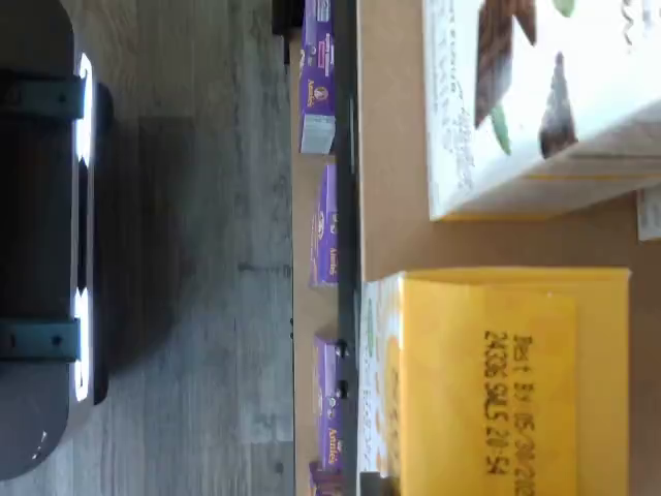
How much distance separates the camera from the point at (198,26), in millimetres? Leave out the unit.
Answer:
1008
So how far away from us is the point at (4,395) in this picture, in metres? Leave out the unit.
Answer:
0.614
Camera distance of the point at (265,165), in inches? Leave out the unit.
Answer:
39.4
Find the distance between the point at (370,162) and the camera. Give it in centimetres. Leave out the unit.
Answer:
26.6
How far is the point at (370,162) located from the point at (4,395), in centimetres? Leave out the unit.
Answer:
51.7
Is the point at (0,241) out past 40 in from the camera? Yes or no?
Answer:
No
